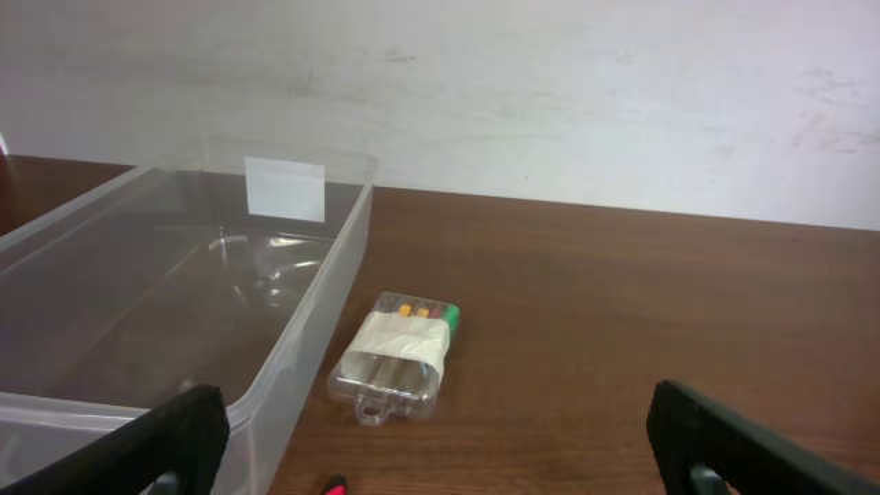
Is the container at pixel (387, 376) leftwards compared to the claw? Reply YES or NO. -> YES
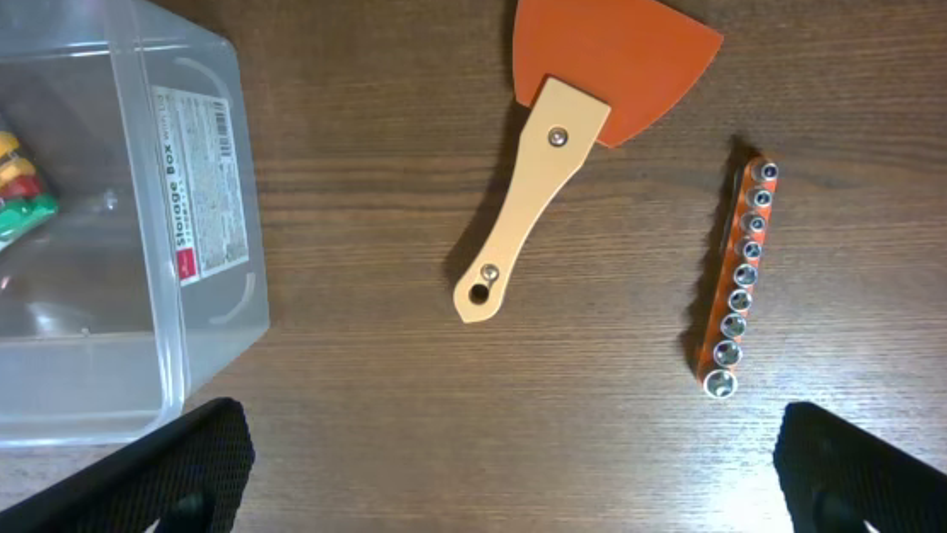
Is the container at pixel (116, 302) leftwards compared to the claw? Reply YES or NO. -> YES
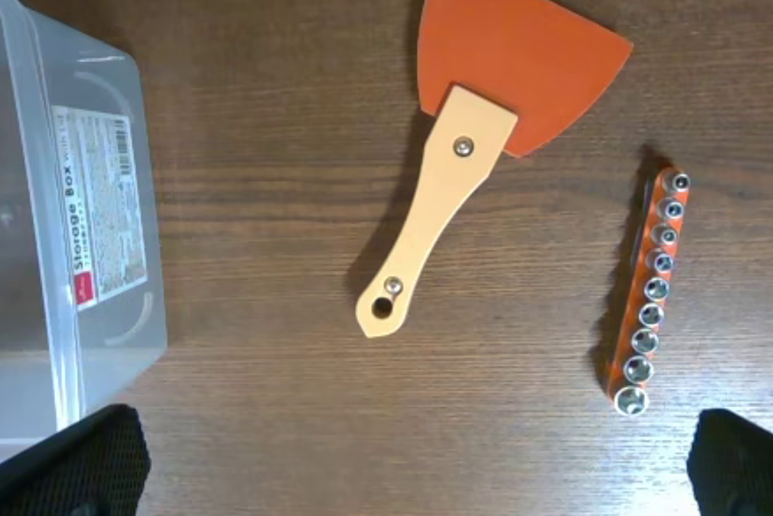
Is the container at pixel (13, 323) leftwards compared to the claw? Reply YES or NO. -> YES
